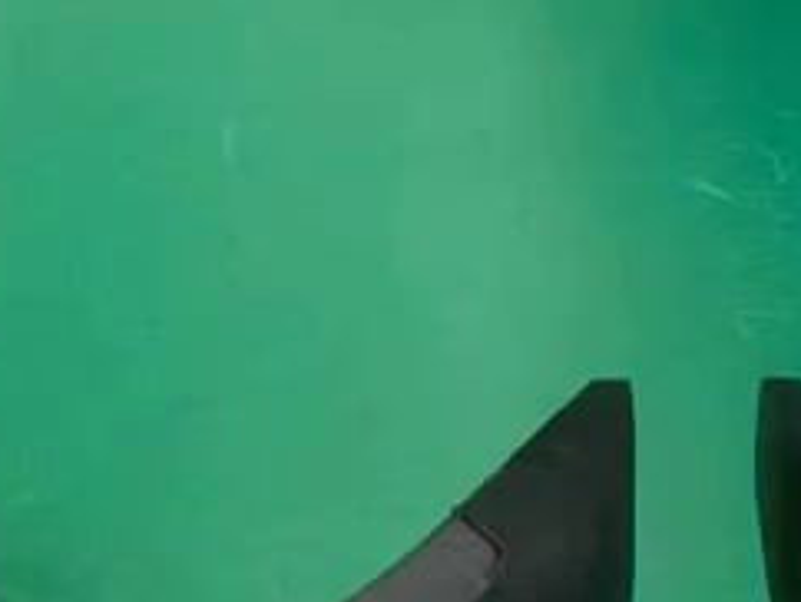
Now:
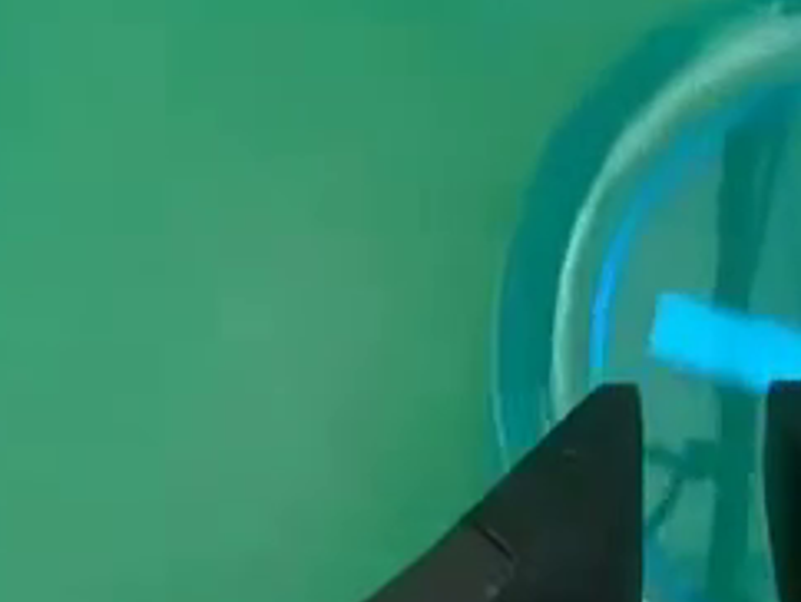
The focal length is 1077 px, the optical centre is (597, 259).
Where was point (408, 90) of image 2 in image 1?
[693, 398]
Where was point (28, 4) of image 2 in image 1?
[413, 403]
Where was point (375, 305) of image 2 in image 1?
[715, 566]
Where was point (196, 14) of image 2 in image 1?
[529, 381]
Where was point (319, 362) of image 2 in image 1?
out of view
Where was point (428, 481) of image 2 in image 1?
out of view
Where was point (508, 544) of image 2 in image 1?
on the gripper
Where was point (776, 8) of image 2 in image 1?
out of view
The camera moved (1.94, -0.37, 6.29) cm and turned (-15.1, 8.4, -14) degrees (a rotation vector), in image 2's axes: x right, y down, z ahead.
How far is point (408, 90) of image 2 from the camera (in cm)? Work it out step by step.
Match in image 1: (693, 398)
Lens distortion: small
Without the rotation = (693, 398) rotated by (15.1, -8.4, 14) degrees = (534, 115)
Parallax in x = 534 - 408 = 126 px
Pixels from centre = 534 - 597 = -63 px
Depth = (focal length * move right - pixels from centre * move ahead) / parallax = (1077 * 1.94 - (-63) * 6.29) / 126 = (2089.38 - (-396.27)) / 126 = 2485.65 / 126 = 19.7 cm
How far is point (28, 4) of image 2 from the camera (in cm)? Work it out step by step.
Match in image 1: (413, 403)
Lens distortion: small
Without the rotation = (413, 403) rotated by (15.1, -8.4, 14) degrees = (249, 49)
Parallax in x = 249 - 28 = 221 px
Pixels from centre = 249 - 597 = -348 px
Depth = (focal length * move right - pixels from centre * move ahead) / parallax = (1077 * 1.94 - (-348) * 6.29) / 221 = (2089.38 - (-2188.92)) / 221 = 4278.3 / 221 = 19.4 cm
